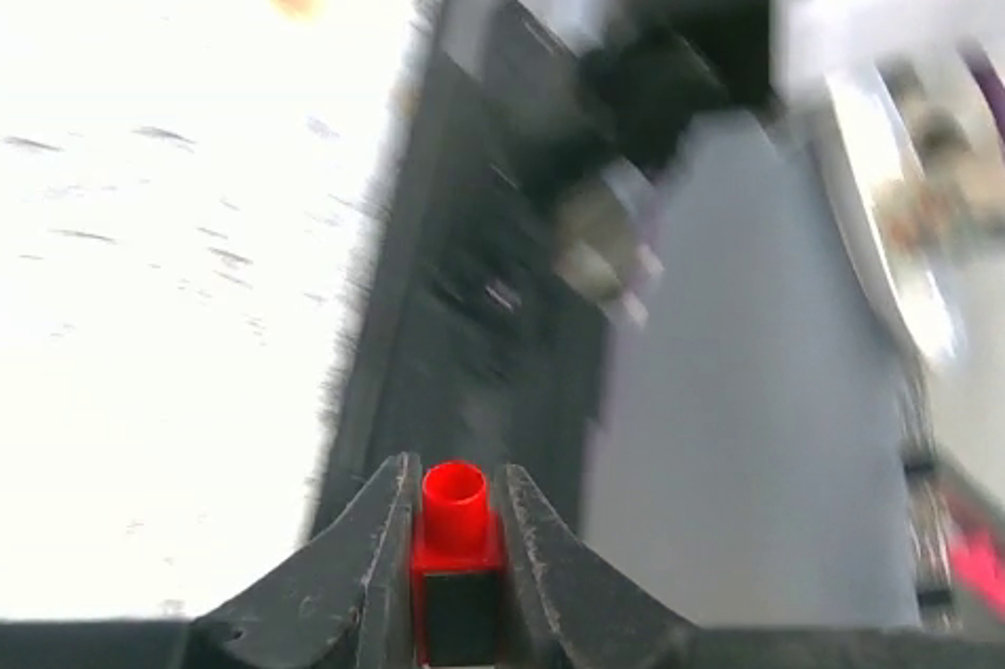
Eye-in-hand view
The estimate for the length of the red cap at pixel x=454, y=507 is 1.4 cm.
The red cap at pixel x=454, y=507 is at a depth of 11.8 cm.
